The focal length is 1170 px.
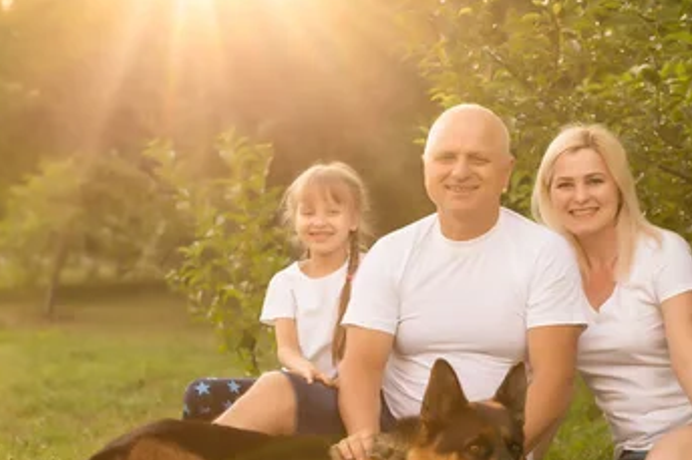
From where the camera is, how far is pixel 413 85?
477 inches

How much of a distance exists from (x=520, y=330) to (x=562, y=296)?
8.4 inches

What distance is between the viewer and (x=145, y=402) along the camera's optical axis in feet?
32.2

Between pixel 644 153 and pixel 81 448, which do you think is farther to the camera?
pixel 81 448

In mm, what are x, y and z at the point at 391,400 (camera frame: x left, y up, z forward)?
(-181, -689, 4747)

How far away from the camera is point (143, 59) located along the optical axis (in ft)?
56.0

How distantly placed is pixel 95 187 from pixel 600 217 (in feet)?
45.9

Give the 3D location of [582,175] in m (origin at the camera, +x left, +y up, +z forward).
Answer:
(-0.95, 0.22, 4.80)

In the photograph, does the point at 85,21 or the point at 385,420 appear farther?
the point at 85,21

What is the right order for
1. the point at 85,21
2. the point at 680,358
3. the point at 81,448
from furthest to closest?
1. the point at 85,21
2. the point at 81,448
3. the point at 680,358

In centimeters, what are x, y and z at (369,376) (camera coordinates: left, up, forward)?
(-9, -57, 453)

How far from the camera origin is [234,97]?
48.3 ft

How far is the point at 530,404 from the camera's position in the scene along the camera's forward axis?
4.43m

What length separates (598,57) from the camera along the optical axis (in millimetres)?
6029

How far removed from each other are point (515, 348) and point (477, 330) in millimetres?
165

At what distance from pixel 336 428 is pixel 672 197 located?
2107 millimetres

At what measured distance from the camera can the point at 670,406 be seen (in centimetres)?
478

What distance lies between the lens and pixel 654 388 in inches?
188

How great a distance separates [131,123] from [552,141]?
1440 centimetres

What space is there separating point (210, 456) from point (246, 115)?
10.7m

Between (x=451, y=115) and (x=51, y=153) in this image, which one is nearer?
(x=451, y=115)

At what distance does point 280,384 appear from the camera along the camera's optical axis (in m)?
4.80

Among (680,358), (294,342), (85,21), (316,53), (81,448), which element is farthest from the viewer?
(85,21)
